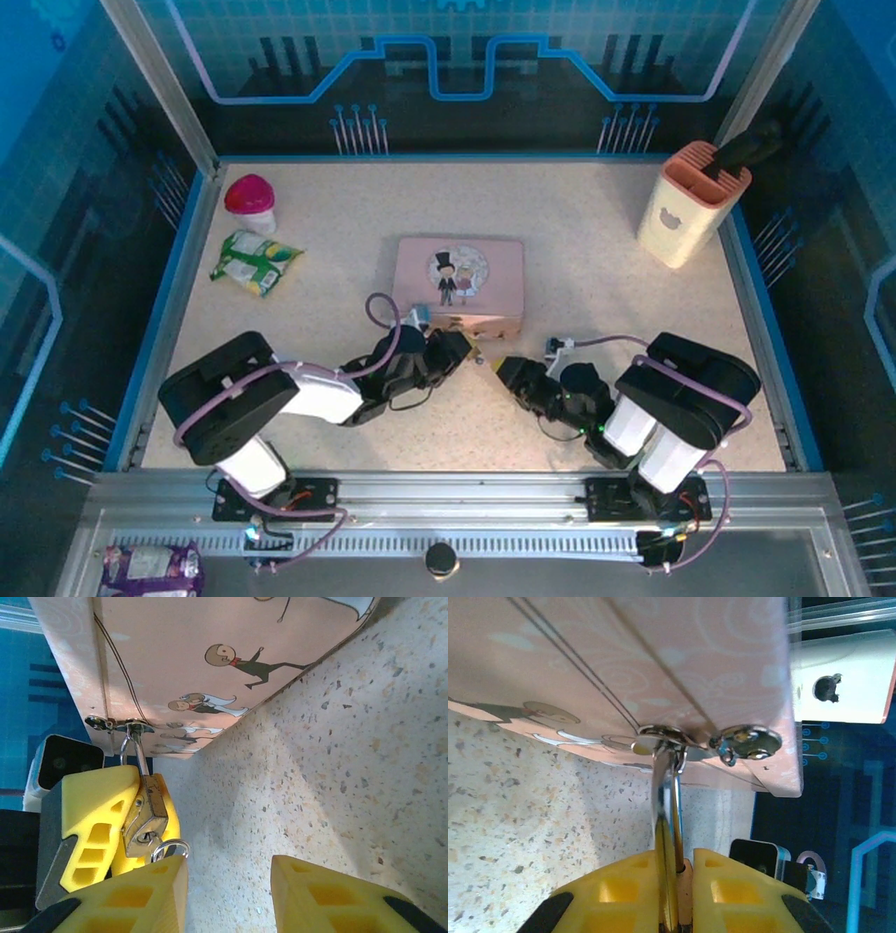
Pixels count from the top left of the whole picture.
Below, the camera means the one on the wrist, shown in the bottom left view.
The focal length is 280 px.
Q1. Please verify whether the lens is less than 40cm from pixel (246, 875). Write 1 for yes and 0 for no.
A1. 1

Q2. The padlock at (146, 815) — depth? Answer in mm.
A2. 115mm.

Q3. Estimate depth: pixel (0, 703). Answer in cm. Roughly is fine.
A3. 66cm.

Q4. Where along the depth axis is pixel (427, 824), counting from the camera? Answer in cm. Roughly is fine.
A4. 7cm.

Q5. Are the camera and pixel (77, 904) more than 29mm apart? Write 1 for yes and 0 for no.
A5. 1

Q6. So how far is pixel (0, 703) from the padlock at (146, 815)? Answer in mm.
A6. 775mm.

